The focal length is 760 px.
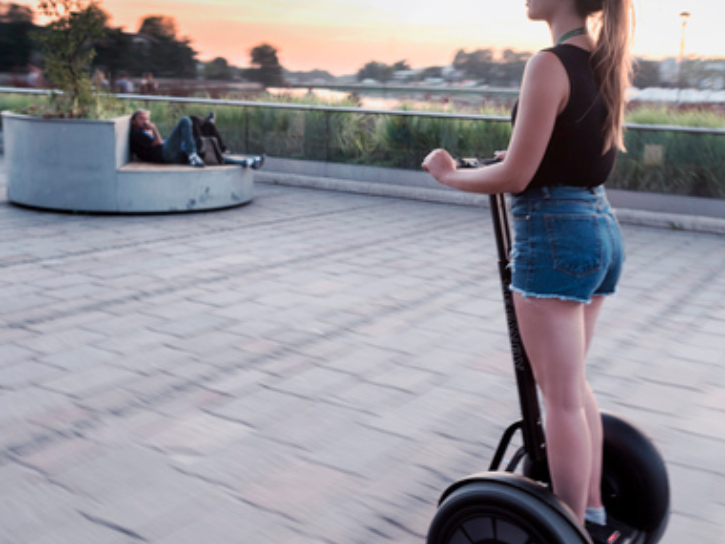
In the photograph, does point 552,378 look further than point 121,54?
No

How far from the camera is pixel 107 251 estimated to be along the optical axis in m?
7.56

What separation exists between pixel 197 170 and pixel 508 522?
836cm

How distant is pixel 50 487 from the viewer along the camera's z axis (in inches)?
123

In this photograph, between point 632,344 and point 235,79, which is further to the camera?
point 235,79

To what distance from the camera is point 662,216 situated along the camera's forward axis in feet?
30.8

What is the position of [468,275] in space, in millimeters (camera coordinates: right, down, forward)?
(955, 35, 6678)

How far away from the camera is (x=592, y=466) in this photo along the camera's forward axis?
208 centimetres

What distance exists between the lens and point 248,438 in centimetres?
353

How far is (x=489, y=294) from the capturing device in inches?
236

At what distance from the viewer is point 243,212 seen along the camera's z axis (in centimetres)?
994

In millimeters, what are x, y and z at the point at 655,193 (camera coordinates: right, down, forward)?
(3894, -1039, 9581)

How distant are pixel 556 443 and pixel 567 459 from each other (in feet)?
0.16

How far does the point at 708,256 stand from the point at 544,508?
667 centimetres

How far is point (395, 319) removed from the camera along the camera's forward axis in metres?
5.34

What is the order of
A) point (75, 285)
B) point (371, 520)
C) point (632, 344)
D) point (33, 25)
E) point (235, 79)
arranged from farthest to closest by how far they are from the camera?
point (235, 79), point (33, 25), point (75, 285), point (632, 344), point (371, 520)

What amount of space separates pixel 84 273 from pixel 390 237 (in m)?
3.16

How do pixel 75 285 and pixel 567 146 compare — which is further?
pixel 75 285

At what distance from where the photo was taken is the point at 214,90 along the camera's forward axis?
16.2 meters

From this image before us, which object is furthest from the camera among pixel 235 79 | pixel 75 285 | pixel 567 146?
pixel 235 79

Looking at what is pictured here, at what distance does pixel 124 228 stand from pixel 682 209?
22.1 feet

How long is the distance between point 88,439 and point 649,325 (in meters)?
3.60

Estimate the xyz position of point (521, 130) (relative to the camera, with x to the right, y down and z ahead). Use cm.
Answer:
(38, -33, 174)
